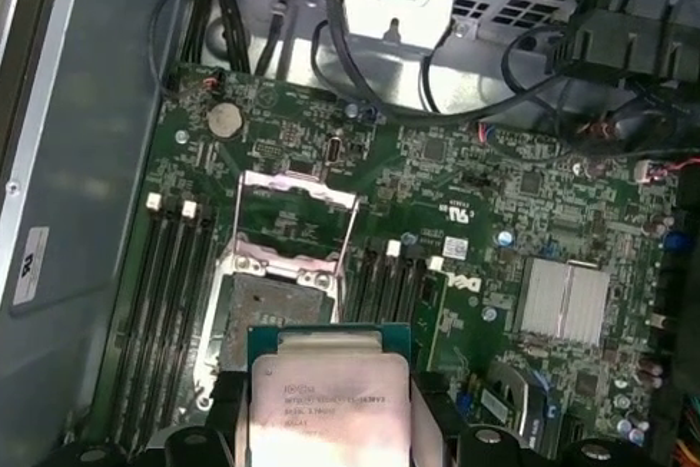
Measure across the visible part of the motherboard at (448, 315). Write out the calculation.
Physical span ≈ 30.5 cm
Endpoints: (126, 249), (647, 357)
Span in pixels = sqrt((647 - 126)^2 + (357 - 249)^2) = 532 px
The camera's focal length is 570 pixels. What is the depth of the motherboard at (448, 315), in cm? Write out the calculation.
Depth = focal length * physical span / span in pixels = 570 * 30.5 / 532 = 32.7 cm
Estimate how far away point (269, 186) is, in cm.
33.0
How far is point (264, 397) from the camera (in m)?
0.153
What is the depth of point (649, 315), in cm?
32.1
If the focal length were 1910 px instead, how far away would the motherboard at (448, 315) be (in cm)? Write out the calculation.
Depth = focal length * physical span / span in pixels = 1910 * 30.5 / 532 = 109.5 cm
